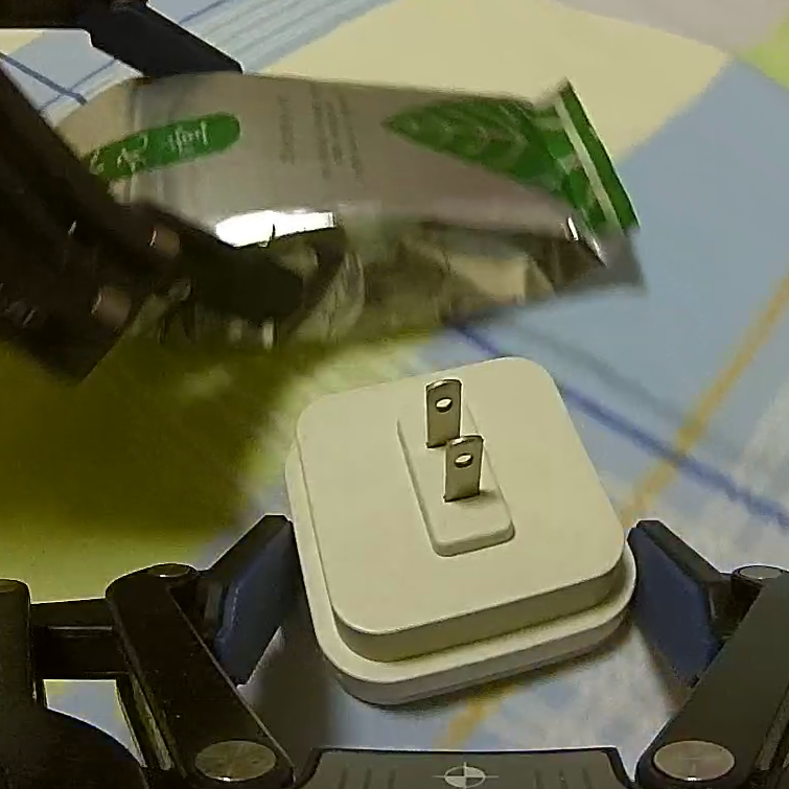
**Suppose the image is mirrored top-to-bottom; is the white two-prong power adapter near (x=462, y=547) then positioned higher in it than the packet near (x=421, y=207)?**
Yes.

**With image rows numbered from the top starting at zero, is the row number of the packet near (x=421, y=207) larger than that of the white two-prong power adapter near (x=462, y=547)?**
No.

